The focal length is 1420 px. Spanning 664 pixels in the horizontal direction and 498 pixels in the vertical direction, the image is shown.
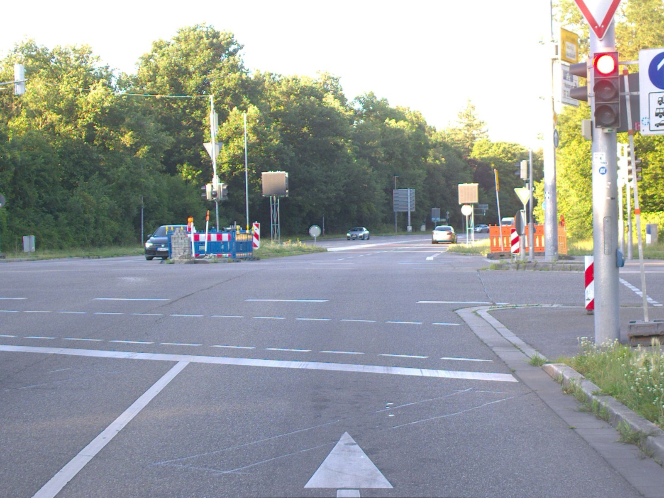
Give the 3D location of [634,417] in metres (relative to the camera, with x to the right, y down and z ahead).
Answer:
(2.16, 1.20, 10.14)

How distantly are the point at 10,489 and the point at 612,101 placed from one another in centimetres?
6516

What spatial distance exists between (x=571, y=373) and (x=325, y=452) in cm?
417

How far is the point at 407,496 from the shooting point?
766 cm

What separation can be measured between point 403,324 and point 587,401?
741 cm

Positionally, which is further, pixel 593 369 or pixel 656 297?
pixel 656 297

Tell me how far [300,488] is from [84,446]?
81.6 inches

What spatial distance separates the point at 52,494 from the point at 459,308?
14087mm

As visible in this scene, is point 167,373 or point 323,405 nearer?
point 323,405

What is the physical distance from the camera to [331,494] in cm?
778

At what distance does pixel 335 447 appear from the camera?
928cm

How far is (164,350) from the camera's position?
1571 centimetres

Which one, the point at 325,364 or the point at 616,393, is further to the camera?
the point at 325,364

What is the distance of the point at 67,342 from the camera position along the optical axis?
16743mm

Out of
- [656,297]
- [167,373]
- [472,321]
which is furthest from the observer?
[656,297]

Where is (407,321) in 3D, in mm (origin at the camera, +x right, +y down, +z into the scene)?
(1014, 968, 19095)

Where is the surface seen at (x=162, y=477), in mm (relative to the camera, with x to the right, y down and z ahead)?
(-970, 1304, 8177)

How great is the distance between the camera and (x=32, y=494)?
777cm

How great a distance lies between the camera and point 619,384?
11662mm

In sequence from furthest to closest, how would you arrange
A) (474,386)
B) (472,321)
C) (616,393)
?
(472,321) → (474,386) → (616,393)

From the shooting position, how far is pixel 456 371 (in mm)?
13686

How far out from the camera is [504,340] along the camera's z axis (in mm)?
16918

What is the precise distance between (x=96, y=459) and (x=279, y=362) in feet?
18.4
